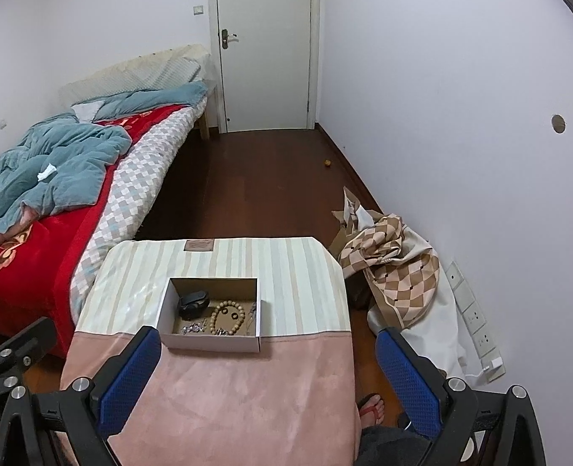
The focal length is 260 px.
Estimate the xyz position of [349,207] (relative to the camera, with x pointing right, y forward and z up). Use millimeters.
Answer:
(270, 1091, 112)

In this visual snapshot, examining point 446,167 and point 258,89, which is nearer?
point 446,167

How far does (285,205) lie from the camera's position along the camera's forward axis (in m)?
1.501

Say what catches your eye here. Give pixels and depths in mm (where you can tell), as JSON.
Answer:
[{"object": "cloth-covered table", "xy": [235, 411], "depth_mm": 343}, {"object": "wooden bead bracelet", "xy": [227, 312]}, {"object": "open white cardboard box", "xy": [210, 342], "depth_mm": 390}, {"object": "closed door", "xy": [265, 49], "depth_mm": 1850}]

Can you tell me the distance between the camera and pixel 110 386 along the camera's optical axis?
0.059 m

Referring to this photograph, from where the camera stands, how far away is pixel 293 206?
149.5cm

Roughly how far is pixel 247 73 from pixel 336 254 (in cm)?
186.4

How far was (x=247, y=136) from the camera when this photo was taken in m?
2.291

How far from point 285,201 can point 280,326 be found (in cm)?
112.2

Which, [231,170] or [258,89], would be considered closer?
[231,170]

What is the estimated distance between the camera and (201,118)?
2.103 m

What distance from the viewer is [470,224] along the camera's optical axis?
703 millimetres

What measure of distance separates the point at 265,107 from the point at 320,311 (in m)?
2.222

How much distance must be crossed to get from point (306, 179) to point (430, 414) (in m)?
1.722

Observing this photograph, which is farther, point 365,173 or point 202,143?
point 202,143

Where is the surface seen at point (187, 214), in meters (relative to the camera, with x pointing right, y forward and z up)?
(-0.569, 1.423, 0.116)

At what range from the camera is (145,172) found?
882 mm

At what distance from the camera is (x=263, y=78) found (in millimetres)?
2045
